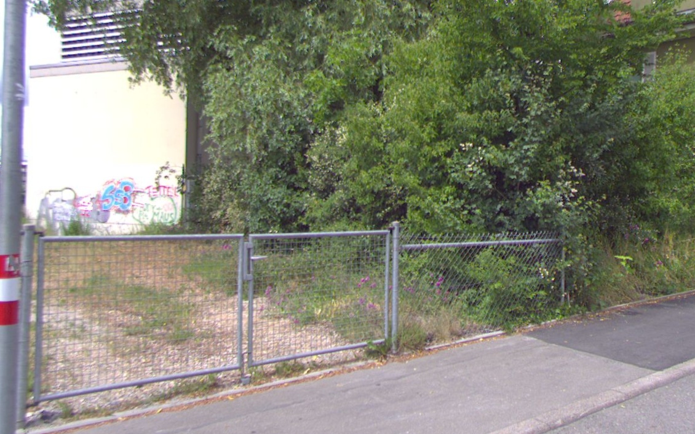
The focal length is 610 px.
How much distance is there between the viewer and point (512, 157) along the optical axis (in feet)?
23.2

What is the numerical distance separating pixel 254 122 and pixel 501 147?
724 centimetres

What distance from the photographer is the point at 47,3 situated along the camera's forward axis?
255 cm

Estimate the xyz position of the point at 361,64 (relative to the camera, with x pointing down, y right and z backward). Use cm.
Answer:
(-313, 30, -1290)

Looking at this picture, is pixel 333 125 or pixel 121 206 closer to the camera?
pixel 333 125

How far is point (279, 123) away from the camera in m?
12.8

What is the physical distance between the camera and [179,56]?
1696cm

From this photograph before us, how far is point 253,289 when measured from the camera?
27.7 ft

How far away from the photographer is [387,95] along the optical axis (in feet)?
32.9

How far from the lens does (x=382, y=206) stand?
1009 cm

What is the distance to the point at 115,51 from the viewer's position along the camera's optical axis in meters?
16.1

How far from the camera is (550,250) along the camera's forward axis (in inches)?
288

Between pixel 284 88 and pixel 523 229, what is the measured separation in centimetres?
683

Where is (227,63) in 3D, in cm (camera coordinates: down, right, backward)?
(-349, -281, -1456)

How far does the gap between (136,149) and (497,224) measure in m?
20.4

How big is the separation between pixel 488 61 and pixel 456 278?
9.18 feet

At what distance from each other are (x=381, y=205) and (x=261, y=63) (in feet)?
17.6

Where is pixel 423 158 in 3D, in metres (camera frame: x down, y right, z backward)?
(-0.75, 1.03, -8.12)

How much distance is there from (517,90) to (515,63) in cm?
139

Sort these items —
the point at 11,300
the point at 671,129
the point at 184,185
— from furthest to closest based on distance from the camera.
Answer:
the point at 184,185
the point at 671,129
the point at 11,300

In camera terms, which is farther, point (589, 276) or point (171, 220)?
point (171, 220)

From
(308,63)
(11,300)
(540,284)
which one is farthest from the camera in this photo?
(308,63)

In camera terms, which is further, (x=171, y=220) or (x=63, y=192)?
(x=63, y=192)
